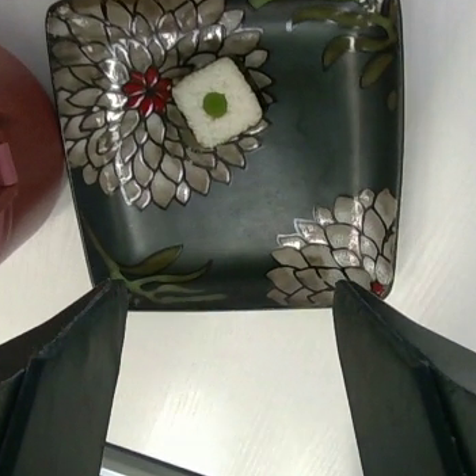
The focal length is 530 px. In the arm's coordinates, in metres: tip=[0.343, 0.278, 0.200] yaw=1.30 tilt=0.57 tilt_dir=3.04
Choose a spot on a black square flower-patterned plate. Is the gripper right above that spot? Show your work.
Black square flower-patterned plate: pixel (254, 221)
Where the gripper would land: (262, 164)
Offset right in the picture ≈ -0.005 m
Offset up in the picture ≈ -0.037 m
Picture right, in the arm's axes = (cos(yaw), sin(yaw)) = (cos(1.30), sin(1.30)) = (0.267, 0.964)
Picture up, in the arm's axes = (-sin(yaw), cos(yaw)) = (-0.964, 0.267)
Move = offset right * picture right + offset up * picture up = -0.005 * (0.267, 0.964) + (-0.037) * (-0.964, 0.267) = (0.034, -0.015) m
New position = tip + move = (0.343, 0.278) + (0.034, -0.015) = (0.377, 0.263) m
Length of the move = sqrt(0.034^2 + (-0.015)^2) = 0.037 m
Lined up (within 0.02 m)? 0.037 >= 0.02, so no
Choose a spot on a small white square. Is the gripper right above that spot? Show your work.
Small white square: pixel (216, 99)
Where the gripper would land: (262, 164)
Offset right in the picture ≈ -0.025 m
Offset up in the picture ≈ 0.040 m
Picture right, in the arm's axes = (cos(yaw), sin(yaw)) = (cos(1.30), sin(1.30)) = (0.267, 0.964)
Picture up, in the arm's axes = (-sin(yaw), cos(yaw)) = (-0.964, 0.267)
Move = offset right * picture right + offset up * picture up = -0.025 * (0.267, 0.964) + 0.040 * (-0.964, 0.267) = (-0.045, -0.013) m
New position = tip + move = (0.343, 0.278) + (-0.045, -0.013) = (0.298, 0.265) m
Length of the move = sqrt((-0.045)^2 + (-0.013)^2) = 0.047 m
Lined up (within 0.02 m)? 0.047 >= 0.02, so no
